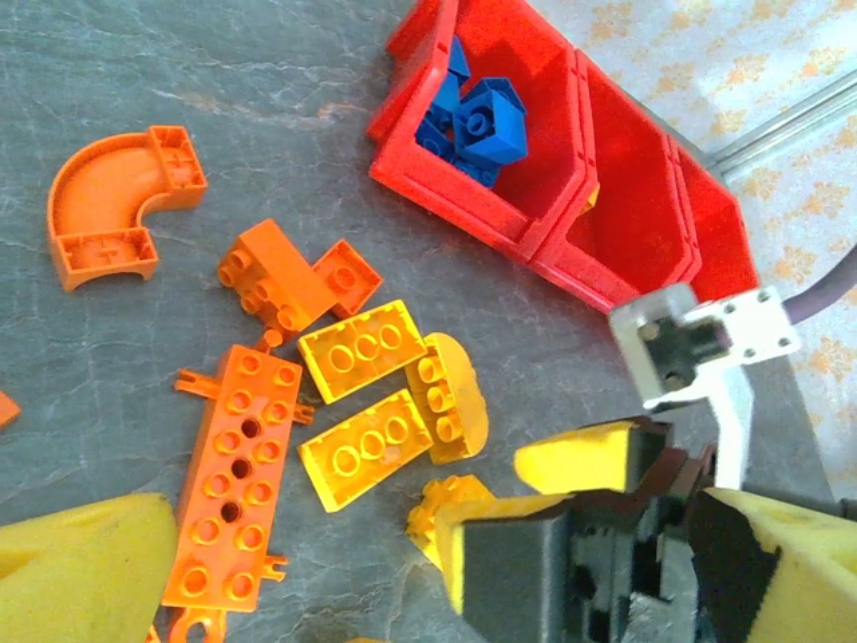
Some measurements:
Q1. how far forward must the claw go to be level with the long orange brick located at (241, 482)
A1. Estimated 8.2 cm.

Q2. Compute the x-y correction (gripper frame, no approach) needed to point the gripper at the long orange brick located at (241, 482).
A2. Go 7.1 cm to the left and 6.9 cm down.

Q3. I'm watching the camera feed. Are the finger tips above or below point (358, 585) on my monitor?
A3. In the image, the finger tips are above point (358, 585).

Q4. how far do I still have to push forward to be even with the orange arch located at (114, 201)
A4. About 14.3 cm, forward only.

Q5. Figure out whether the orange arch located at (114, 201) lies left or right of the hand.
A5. Left, as far as I can tell.

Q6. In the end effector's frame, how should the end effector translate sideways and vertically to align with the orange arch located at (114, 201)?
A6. In the gripper's frame, pointing the fingers straight at the orange arch located at (114, 201) calls for a shift of 12.9 cm to the left and 2.4 cm up.

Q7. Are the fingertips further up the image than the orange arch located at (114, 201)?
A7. No.

